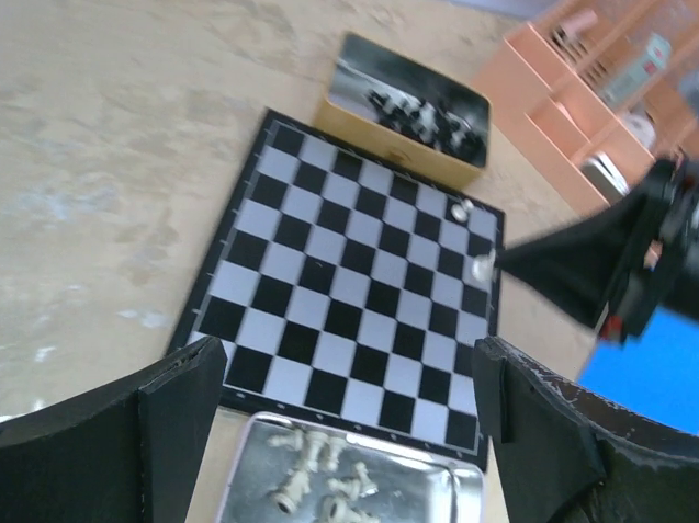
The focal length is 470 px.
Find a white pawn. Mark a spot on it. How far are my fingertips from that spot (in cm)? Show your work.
Where the fingertips would meet: at (354, 347), depth ≈ 14.8 cm
White pawn: at (338, 443), depth ≈ 36.8 cm
Forward = object depth - fingertip depth = 36.8 - 14.8 = 22.0 cm
Right of the fingertips ≈ -2.4 cm
Down from the fingertips ≈ 11.2 cm
Total distance = √(forward² + right² + down²) = √(22.0² + (-2.4)² + 11.2²) = 24.8 cm
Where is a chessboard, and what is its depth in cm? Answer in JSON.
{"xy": [341, 302], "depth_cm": 41.3}
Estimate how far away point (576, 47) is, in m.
0.739
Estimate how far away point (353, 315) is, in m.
0.413
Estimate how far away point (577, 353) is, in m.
0.522
